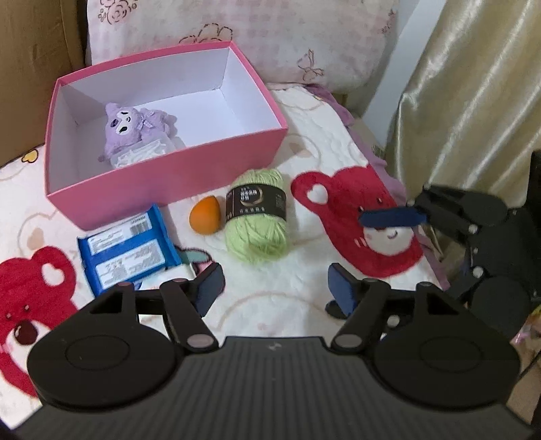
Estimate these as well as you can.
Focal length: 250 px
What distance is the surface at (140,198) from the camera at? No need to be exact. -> Roughly 27 cm from the viewpoint.
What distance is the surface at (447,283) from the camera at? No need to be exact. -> Roughly 39 cm from the viewpoint.
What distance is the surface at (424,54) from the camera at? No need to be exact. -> Roughly 47 cm from the viewpoint.
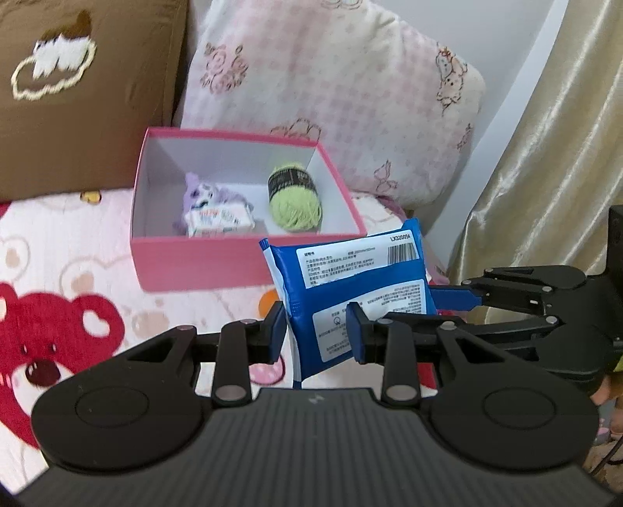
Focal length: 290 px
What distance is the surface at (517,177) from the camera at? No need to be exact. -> Roughly 60 cm from the viewpoint.
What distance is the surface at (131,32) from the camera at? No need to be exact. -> Roughly 24 cm from the viewpoint.
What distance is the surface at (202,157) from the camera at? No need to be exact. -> Roughly 41 cm from the viewpoint.
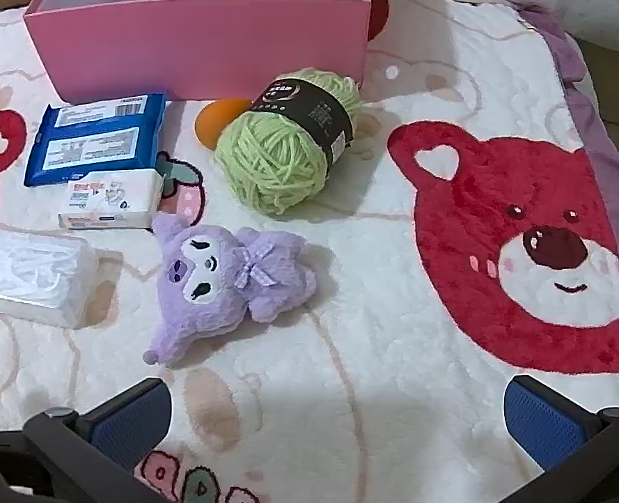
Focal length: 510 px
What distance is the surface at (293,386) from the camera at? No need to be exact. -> Roughly 30 cm from the viewpoint.
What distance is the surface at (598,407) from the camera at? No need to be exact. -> Roughly 29 cm from the viewpoint.
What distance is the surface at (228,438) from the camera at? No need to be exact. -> Roughly 28 cm from the viewpoint.
